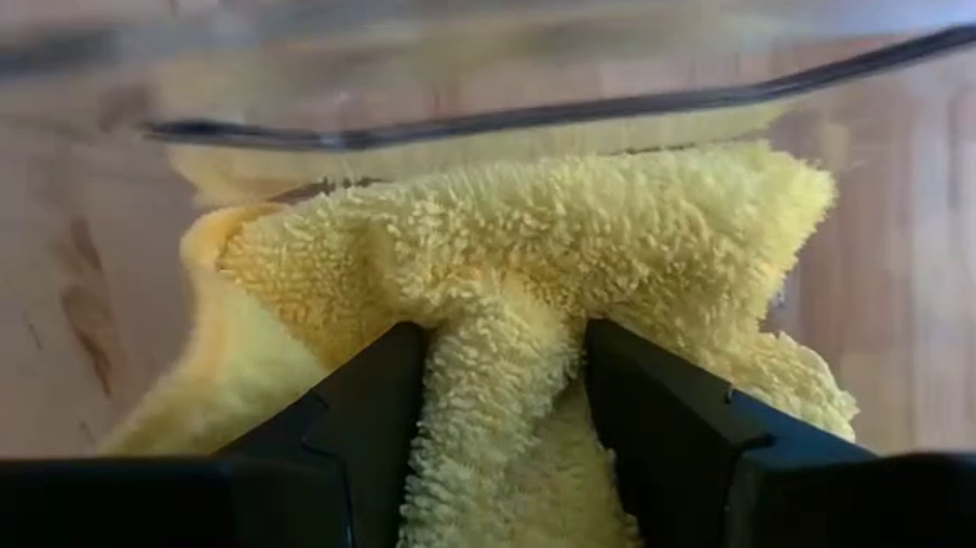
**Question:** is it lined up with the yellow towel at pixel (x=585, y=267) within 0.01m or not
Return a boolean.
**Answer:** False

